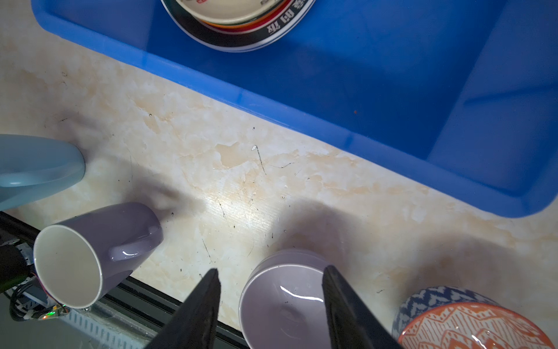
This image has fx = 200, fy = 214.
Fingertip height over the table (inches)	5.5
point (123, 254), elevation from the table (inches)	2.8
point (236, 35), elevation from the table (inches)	1.2
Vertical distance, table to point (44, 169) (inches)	2.1
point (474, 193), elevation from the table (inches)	3.8
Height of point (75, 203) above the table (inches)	0.0
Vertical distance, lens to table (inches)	8.9
